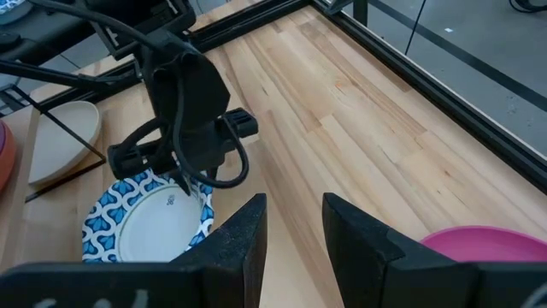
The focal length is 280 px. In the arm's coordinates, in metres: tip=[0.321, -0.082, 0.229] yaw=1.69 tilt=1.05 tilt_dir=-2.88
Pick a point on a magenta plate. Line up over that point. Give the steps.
Magenta plate: pixel (473, 243)
Spot straight below the gripper: below the image
Gap right in the image: about 0.150 m
Gap up in the image: about 0.052 m
Image right, in the arm's axes = (cos(yaw), sin(yaw)) = (cos(1.69), sin(1.69)) = (-0.119, 0.993)
Image up, in the arm's axes = (-sin(yaw), cos(yaw)) = (-0.993, -0.119)
Move = gap right * image right + gap up * image up = 0.150 * (-0.119, 0.993) + 0.052 * (-0.993, -0.119) = (-0.069, 0.143) m
Goal = tip + move = (0.321, -0.082) + (-0.069, 0.143) = (0.252, 0.061) m
Length of the move = sqrt((-0.069)^2 + 0.143^2) = 0.159 m
Lined up before moving (within 0.02 m)? 0.159 >= 0.02, so no
